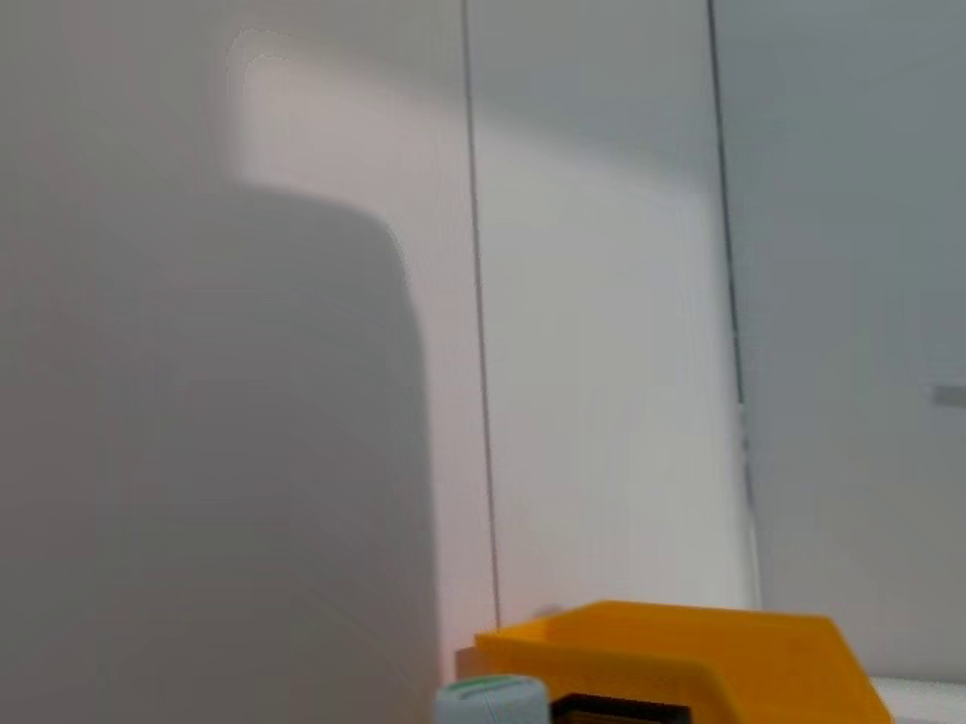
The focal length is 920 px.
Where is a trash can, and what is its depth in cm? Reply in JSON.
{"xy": [679, 641], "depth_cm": 66.1}
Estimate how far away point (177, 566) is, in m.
0.470
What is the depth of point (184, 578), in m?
0.473
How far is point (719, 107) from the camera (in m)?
0.967
